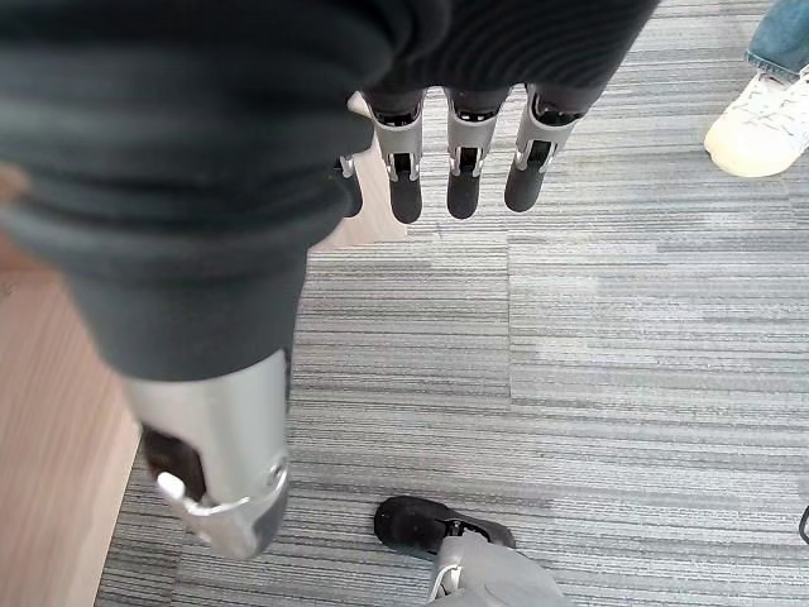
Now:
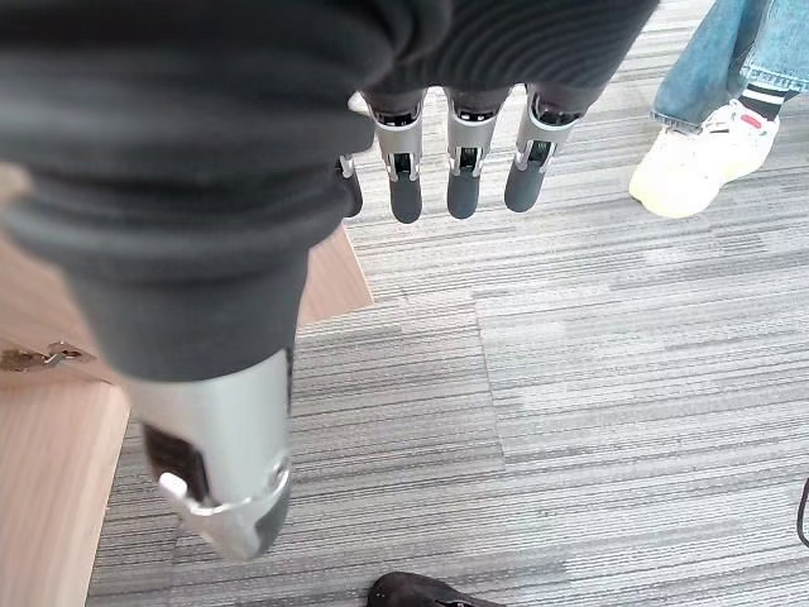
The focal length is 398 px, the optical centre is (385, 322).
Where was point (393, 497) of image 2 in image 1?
[402, 415]
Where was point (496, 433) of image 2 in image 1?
[507, 375]
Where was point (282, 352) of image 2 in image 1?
on the gripper
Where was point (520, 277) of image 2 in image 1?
[561, 226]
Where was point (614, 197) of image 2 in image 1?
[685, 149]
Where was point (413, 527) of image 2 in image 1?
[416, 444]
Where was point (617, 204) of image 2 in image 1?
[687, 157]
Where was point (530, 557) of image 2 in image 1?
[519, 489]
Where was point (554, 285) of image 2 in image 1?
[597, 238]
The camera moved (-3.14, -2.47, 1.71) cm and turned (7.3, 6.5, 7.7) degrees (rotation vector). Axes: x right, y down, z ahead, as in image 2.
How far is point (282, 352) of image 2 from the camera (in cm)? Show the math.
Match in image 1: it moves with the camera, so can't triangulate
Depth ≈ 7.1 cm
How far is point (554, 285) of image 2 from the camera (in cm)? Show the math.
Match in image 1: (597, 238)
Lens distortion: small
With the camera's turn undone = (597, 238) rotated by (-7.3, -6.5, -7.7) degrees = (530, 270)
Parallax in x = 530 - 554 = -24 px
Pixels from centre = 530 - 385 = 145 px
Depth = (focal length * move right - pixels from centre * move ahead) / parallax = (398 * (-3.14) - 145 * 1.71) / (-24) = (-1249.72 - 247.95) / (-24) = -1497.67 / (-24) = 62.4 cm
